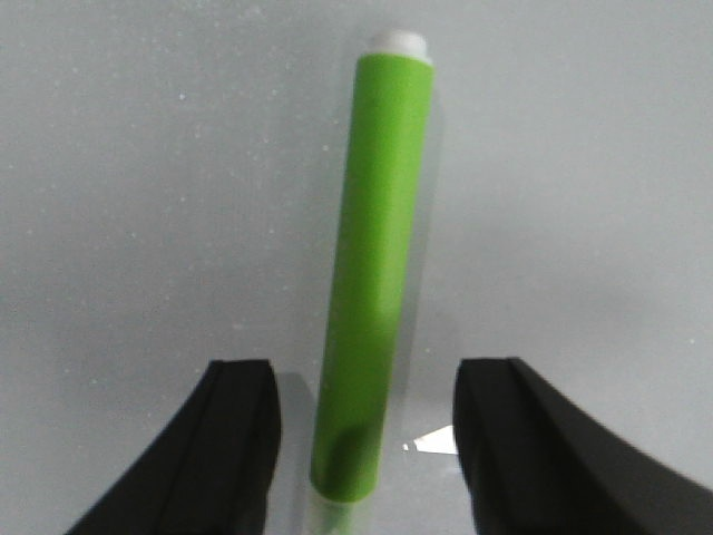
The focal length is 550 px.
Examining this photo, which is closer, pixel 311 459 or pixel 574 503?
pixel 574 503

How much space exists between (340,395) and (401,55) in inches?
2.65

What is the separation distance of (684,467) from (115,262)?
142mm

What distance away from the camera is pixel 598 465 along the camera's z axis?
7.4 centimetres

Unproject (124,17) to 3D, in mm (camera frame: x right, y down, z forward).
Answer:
(-50, -51, 120)

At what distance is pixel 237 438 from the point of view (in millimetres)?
86

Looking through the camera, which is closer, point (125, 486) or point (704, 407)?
point (125, 486)

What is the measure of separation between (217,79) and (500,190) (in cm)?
6.7

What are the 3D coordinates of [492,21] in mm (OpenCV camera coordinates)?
(30, -50, 119)

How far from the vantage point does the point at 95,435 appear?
13.2 cm

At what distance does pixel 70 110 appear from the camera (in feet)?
0.402

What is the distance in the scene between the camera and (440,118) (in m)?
0.121

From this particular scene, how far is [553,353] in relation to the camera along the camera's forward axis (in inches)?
5.03

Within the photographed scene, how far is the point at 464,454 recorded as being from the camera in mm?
101

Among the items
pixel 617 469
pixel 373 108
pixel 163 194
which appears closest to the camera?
pixel 617 469

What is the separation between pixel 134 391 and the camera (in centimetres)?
13.1

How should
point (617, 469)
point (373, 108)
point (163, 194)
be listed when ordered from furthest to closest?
point (163, 194) > point (373, 108) > point (617, 469)

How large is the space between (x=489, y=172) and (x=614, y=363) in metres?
0.053

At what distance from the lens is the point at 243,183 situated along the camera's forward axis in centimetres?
12.4

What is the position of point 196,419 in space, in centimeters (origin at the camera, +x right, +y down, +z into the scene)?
(-2.6, 2.7, 9.0)

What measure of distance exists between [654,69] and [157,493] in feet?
0.409

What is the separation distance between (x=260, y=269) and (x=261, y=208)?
0.014m

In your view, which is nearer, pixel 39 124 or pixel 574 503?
pixel 574 503
